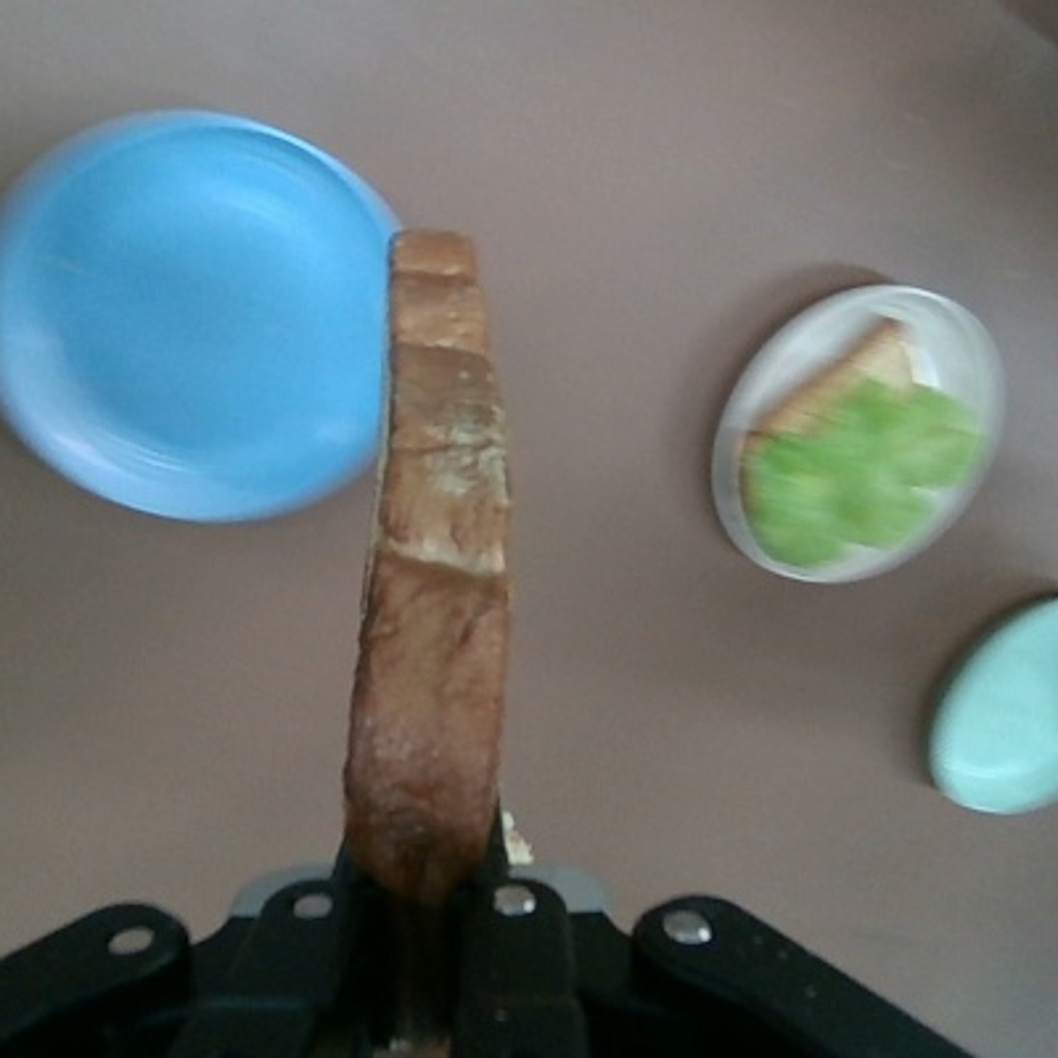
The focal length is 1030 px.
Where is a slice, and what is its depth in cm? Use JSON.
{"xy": [429, 583], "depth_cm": 13.1}
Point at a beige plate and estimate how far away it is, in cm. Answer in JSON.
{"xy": [773, 390], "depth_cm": 62.9}
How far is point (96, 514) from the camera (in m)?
0.53
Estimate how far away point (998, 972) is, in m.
0.99
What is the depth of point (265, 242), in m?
0.50
